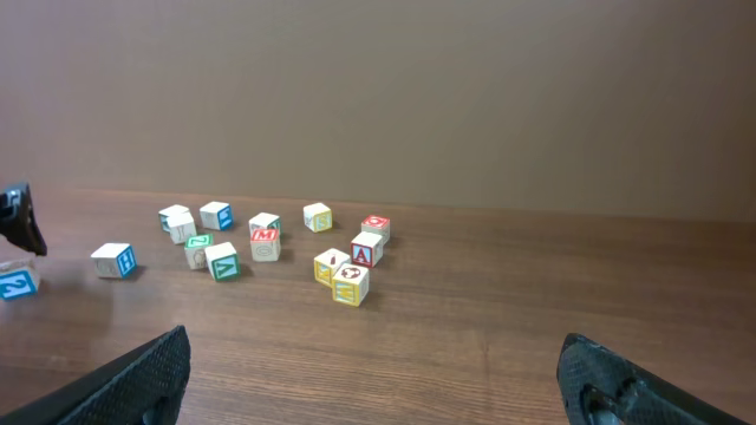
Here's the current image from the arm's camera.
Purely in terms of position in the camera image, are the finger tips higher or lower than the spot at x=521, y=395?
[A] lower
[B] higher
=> [B]
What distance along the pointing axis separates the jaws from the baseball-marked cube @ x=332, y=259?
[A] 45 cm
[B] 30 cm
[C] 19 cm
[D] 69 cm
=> [B]
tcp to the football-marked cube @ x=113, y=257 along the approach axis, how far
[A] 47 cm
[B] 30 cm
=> [B]
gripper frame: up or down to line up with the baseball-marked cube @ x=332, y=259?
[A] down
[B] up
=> [A]
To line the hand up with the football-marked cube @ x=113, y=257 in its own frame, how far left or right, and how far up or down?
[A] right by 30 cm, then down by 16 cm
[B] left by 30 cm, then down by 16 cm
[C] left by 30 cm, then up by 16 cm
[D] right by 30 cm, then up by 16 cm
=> [B]
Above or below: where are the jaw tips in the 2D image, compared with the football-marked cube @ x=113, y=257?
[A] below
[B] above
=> [A]
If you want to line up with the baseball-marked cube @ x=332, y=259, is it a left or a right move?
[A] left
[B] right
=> [A]
